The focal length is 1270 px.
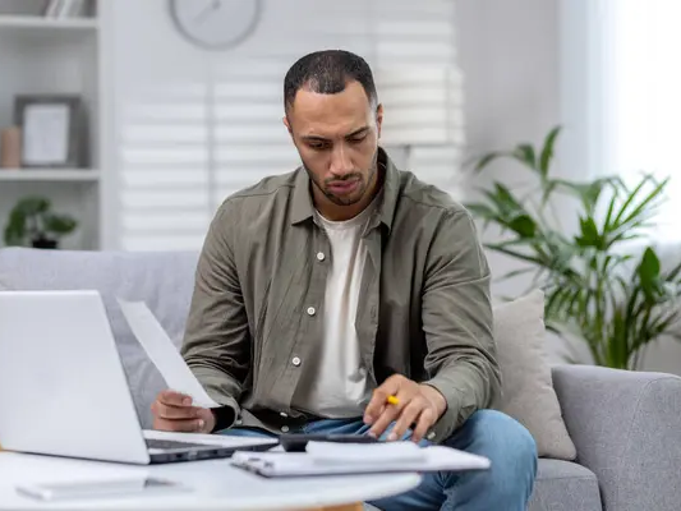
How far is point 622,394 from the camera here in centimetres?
238

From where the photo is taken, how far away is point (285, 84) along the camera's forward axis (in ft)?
6.85

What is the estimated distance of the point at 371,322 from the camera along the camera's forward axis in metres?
2.07

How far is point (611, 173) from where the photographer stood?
372cm

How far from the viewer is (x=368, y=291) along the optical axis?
2.08m

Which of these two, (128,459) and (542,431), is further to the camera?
(542,431)

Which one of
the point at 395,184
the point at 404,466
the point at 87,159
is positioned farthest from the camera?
the point at 87,159

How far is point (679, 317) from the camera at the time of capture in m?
3.32

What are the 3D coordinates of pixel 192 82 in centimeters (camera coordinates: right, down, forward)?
(-51, -59, 434)

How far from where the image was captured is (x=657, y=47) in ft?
11.4

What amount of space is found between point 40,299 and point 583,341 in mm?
2499

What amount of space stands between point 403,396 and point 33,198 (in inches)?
105

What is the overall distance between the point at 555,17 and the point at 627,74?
0.58m

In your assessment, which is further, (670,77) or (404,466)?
(670,77)

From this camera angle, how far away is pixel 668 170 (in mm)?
3408

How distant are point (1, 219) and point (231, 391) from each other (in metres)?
2.28

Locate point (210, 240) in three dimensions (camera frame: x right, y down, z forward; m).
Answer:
(-0.23, -0.03, 2.20)

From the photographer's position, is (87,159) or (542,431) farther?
(87,159)

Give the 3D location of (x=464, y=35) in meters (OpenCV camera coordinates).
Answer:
(0.44, -0.79, 4.57)

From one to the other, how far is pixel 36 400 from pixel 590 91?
105 inches

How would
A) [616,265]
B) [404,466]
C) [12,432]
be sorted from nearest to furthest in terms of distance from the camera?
[404,466]
[12,432]
[616,265]

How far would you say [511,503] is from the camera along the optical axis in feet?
5.69

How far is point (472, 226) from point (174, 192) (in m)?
2.35
